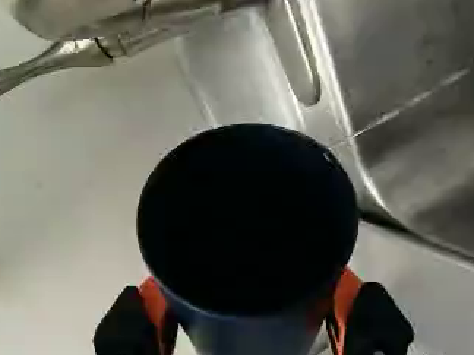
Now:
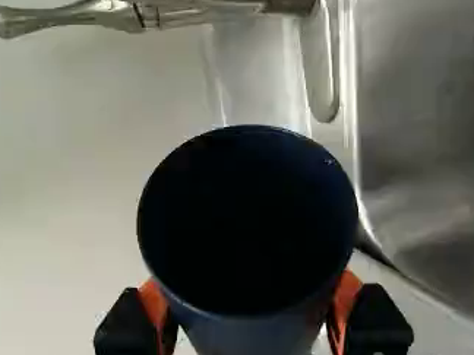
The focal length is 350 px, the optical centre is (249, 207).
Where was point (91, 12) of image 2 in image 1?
[58, 57]
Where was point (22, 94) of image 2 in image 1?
[20, 148]
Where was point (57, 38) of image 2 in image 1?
[39, 88]
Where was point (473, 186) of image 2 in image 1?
out of view
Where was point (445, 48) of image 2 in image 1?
out of view
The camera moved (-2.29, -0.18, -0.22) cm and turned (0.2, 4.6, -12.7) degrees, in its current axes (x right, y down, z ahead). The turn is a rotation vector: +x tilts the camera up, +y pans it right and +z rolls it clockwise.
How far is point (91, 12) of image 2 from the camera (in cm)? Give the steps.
Same point in image 1: (58, 57)
Lens distortion: small
With the camera's turn undone = (58, 57) rotated by (-0.2, -4.6, 12.7) degrees = (60, 9)
Parallax in x = 60 - 91 = -31 px
Pixels from centre = 60 - 249 = -189 px
Depth = (focal length × move right - pixels from centre × move ahead) / parallax = (350 × (-2.29) - (-189) × (-0.22)) / (-31) = (-801.5 - 41.58) / (-31) = -843.08 / (-31) = 27.2 cm
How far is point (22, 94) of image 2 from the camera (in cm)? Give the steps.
Same point in image 1: (20, 148)
Lens distortion: small
With the camera's turn undone = (20, 148) rotated by (-0.2, -4.6, 12.7) degrees = (-2, 91)
Parallax in x = -2 - 22 = -24 px
Pixels from centre = -2 - 249 = -251 px
Depth = (focal length × move right - pixels from centre × move ahead) / parallax = (350 × (-2.29) - (-251) × (-0.22)) / (-24) = (-801.5 - 55.22) / (-24) = -856.72 / (-24) = 35.7 cm
